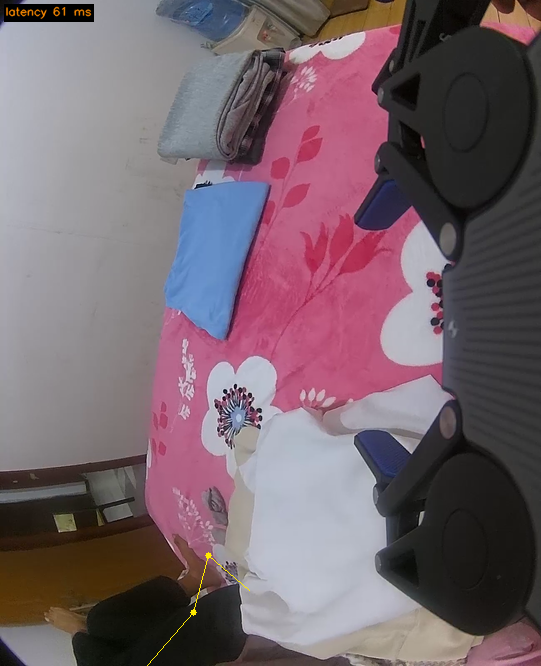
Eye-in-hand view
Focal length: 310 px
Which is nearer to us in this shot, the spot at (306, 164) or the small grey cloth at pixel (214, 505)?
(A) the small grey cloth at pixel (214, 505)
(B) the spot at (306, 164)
B
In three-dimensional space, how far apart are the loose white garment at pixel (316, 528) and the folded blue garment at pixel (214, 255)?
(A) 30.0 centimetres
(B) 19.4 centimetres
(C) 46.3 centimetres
C
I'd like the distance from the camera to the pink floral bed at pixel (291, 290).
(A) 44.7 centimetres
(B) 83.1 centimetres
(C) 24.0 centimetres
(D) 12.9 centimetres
A
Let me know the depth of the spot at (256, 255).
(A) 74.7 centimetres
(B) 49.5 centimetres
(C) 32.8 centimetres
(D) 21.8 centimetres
B
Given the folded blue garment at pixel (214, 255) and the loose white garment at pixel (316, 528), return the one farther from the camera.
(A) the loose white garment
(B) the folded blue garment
B
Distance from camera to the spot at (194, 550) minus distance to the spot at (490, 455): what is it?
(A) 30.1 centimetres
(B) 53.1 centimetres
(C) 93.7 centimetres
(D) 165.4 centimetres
B
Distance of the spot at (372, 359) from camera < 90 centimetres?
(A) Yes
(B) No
A
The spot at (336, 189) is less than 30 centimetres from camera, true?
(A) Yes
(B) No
B
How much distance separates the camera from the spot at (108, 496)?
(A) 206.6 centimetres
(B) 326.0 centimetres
A
